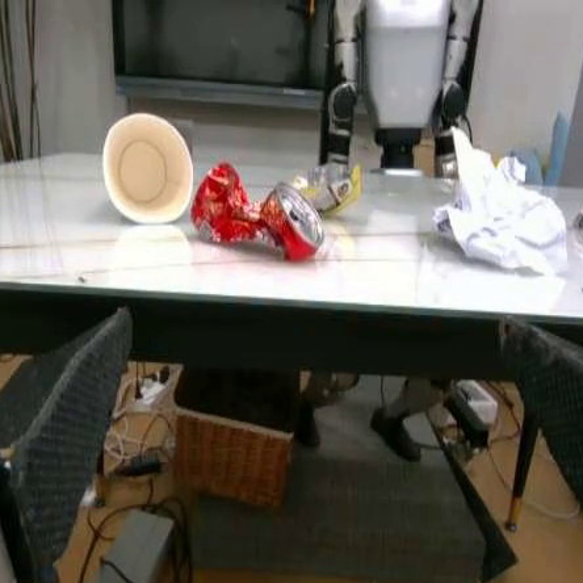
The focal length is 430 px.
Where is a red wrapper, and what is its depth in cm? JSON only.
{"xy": [282, 222], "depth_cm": 34.8}
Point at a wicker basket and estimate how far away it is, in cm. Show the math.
Location: (230, 458)
Opposite edges: (176, 446), (286, 471)
Size in the image = √((286 − 176)² + (471 − 446)²) = 113 px
Real size ≈ 29.0 cm
Distance = focal length × real size ÷ size in the image = 430 × 29.0 ÷ 113 = 110.4 cm
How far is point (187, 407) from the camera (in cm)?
106.9
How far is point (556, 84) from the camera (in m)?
2.445
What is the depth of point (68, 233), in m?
0.403
